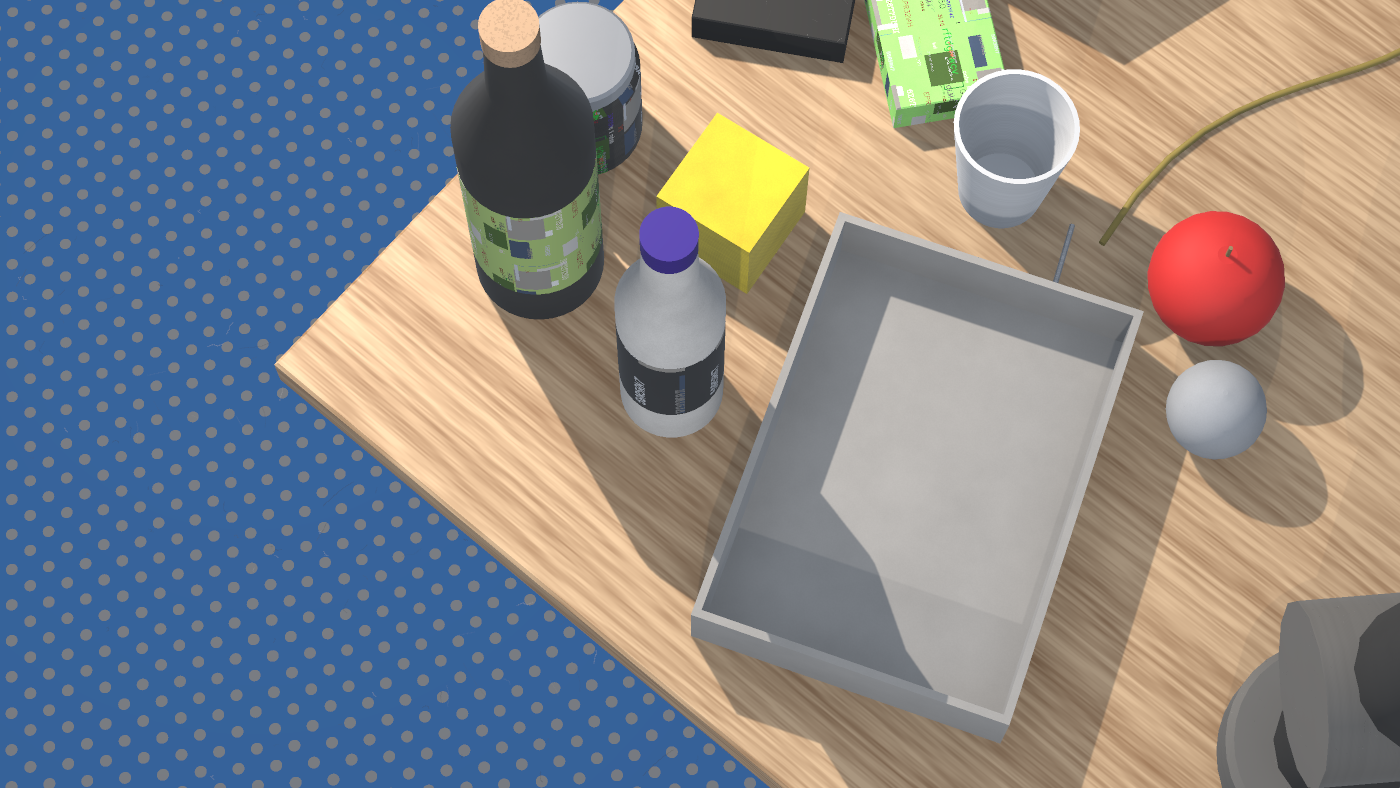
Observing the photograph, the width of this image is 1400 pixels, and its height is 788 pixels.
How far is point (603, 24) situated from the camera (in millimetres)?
1560

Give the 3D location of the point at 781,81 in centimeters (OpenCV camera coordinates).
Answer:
(4.9, -19.0, 166.0)

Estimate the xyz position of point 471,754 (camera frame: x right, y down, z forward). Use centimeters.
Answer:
(-19.8, 31.2, 236.3)

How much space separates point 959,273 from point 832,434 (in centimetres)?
12.0

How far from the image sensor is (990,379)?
62.71 inches

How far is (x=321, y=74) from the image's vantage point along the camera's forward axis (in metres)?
2.58

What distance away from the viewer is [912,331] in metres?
1.60

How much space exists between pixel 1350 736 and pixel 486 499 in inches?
20.36

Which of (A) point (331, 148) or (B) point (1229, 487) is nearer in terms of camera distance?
(B) point (1229, 487)

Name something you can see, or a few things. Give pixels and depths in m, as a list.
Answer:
- ball [1216, 409]: 1.532 m
- tray [917, 477]: 1.573 m

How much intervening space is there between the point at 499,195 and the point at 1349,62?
1.831 ft

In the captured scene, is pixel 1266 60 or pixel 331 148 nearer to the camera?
pixel 1266 60

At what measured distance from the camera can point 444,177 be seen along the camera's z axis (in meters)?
2.55

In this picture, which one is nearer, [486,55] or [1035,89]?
[486,55]

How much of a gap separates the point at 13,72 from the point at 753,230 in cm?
124.5

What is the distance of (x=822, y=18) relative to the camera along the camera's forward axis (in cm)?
164.5

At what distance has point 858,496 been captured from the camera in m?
1.57

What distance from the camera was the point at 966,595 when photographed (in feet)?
5.08
